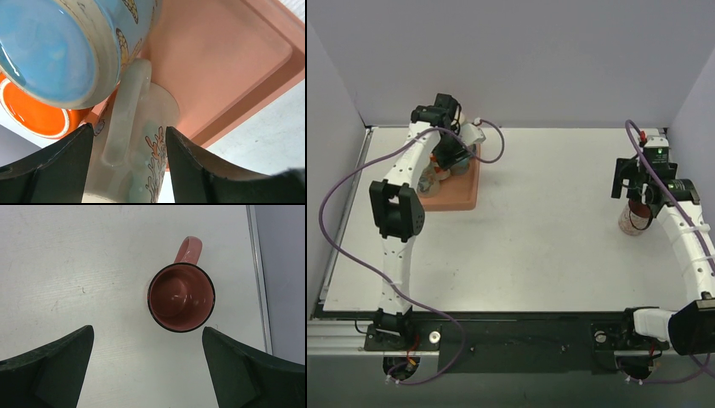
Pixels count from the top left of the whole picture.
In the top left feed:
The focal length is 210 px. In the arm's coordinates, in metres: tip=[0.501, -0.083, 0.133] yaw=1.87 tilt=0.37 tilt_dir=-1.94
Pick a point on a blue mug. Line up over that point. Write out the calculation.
Blue mug: at (55, 33)
Where the gripper would land: (137, 112)
Gap right in the image ≈ -0.027 m
Gap up in the image ≈ 0.071 m
Image right, in the arm's axes = (cos(yaw), sin(yaw)) = (cos(1.87), sin(1.87)) = (-0.295, 0.956)
Image up, in the arm's axes = (-sin(yaw), cos(yaw)) = (-0.956, -0.295)
Move = gap right * image right + gap up * image up = -0.027 * (-0.295, 0.956) + 0.071 * (-0.956, -0.295) = (-0.060, -0.047) m
Goal = tip + move = (0.501, -0.083) + (-0.060, -0.047) = (0.441, -0.130) m
Length of the move = sqrt((-0.060)^2 + (-0.047)^2) = 0.076 m
Lined up to begin with (within 0.02 m)? 0.076 >= 0.02, so no
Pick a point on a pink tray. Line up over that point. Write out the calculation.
Pink tray: at (233, 55)
Where the gripper would land: (137, 112)
Gap right in the image ≈ 0.068 m
Gap up in the image ≈ 0.021 m
Image right, in the arm's axes = (cos(yaw), sin(yaw)) = (cos(1.87), sin(1.87)) = (-0.295, 0.956)
Image up, in the arm's axes = (-sin(yaw), cos(yaw)) = (-0.956, -0.295)
Move = gap right * image right + gap up * image up = 0.068 * (-0.295, 0.956) + 0.021 * (-0.956, -0.295) = (-0.040, 0.059) m
Goal = tip + move = (0.501, -0.083) + (-0.040, 0.059) = (0.461, -0.024) m
Length of the move = sqrt((-0.040)^2 + 0.059^2) = 0.071 m
Lined up to begin with (within 0.02 m)? 0.071 >= 0.02, so no
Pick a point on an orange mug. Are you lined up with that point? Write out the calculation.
Orange mug: at (33, 114)
Where the gripper would land: (137, 112)
Gap right in the image ≈ -0.097 m
Gap up in the image ≈ -0.021 m
Image right, in the arm's axes = (cos(yaw), sin(yaw)) = (cos(1.87), sin(1.87)) = (-0.295, 0.956)
Image up, in the arm's axes = (-sin(yaw), cos(yaw)) = (-0.956, -0.295)
Move = gap right * image right + gap up * image up = -0.097 * (-0.295, 0.956) + (-0.021) * (-0.956, -0.295) = (0.049, -0.087) m
Goal = tip + move = (0.501, -0.083) + (0.049, -0.087) = (0.550, -0.170) m
Length of the move = sqrt(0.049^2 + (-0.087)^2) = 0.100 m
Lined up (within 0.02 m)? 0.100 >= 0.02, so no
